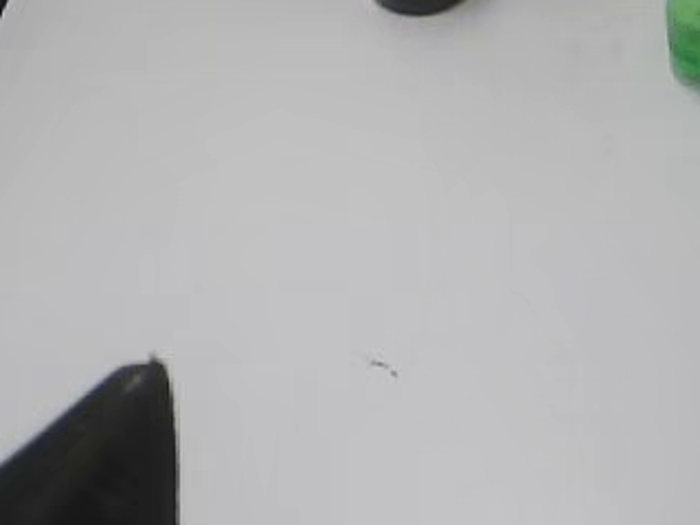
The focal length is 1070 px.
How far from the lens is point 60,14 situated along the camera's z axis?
1.956 feet

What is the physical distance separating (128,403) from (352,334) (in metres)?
0.321

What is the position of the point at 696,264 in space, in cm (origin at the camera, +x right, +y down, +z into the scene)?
(13.6, 0.1, 41.7)

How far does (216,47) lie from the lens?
0.556 meters

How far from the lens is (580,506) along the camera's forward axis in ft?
1.205

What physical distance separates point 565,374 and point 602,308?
0.108ft

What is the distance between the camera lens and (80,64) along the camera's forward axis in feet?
1.854

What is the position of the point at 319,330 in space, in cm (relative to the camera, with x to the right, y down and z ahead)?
(-1.2, 2.7, 43.3)

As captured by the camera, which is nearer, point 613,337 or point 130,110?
point 613,337

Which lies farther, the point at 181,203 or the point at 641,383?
the point at 181,203

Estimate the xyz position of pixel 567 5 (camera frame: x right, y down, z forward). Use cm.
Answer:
(11.0, -13.0, 53.1)

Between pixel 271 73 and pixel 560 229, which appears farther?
pixel 271 73

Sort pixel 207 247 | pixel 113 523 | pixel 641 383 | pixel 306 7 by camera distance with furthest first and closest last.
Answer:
pixel 306 7
pixel 207 247
pixel 641 383
pixel 113 523

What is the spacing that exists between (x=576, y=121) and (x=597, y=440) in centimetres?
15.9

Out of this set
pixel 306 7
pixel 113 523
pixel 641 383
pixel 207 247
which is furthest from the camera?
pixel 306 7

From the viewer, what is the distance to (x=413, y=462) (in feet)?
1.279

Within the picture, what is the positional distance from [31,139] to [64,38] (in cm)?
7.6

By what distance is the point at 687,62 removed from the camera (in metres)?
0.466

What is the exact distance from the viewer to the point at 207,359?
43.4 centimetres

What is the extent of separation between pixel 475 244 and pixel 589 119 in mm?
86

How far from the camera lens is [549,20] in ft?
1.725

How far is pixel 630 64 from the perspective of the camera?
495 mm

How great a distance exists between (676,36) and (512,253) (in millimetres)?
127
